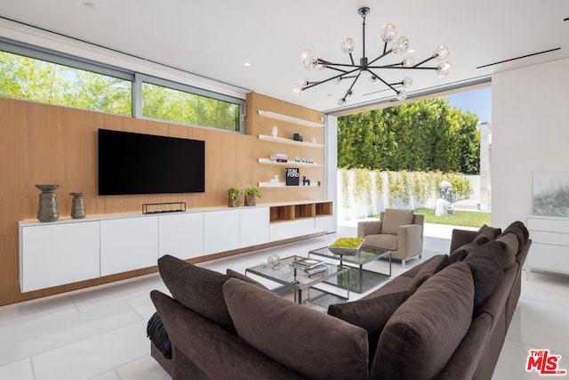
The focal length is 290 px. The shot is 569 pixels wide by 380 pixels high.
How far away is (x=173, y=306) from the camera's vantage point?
4.58ft

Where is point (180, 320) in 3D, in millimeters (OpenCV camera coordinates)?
(-467, 589, 1319)

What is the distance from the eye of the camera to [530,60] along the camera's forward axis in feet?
12.5

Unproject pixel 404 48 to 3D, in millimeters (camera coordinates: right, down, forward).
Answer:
(954, -1128, 2334)

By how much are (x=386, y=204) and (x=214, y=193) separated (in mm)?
6129

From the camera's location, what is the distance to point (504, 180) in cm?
419

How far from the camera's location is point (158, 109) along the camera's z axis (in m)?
4.21

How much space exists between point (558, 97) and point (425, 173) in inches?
222

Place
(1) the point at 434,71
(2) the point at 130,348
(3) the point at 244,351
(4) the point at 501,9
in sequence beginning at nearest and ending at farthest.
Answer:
(3) the point at 244,351, (2) the point at 130,348, (4) the point at 501,9, (1) the point at 434,71

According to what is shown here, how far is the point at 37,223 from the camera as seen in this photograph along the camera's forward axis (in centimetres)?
284

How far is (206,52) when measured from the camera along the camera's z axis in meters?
3.63

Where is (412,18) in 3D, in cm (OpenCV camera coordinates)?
(125, -167, 284)

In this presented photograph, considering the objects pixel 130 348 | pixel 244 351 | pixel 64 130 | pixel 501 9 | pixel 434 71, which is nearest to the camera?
pixel 244 351

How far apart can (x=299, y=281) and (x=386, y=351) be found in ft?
5.85

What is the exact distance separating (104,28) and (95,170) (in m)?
1.58

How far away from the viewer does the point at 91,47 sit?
3424 mm

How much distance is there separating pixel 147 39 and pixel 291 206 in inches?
140

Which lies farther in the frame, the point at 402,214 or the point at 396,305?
the point at 402,214

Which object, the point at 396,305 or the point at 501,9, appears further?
the point at 501,9

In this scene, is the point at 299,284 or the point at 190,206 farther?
the point at 190,206

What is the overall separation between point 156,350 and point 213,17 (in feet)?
9.55

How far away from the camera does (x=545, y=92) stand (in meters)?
3.87

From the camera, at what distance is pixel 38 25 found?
2992 millimetres
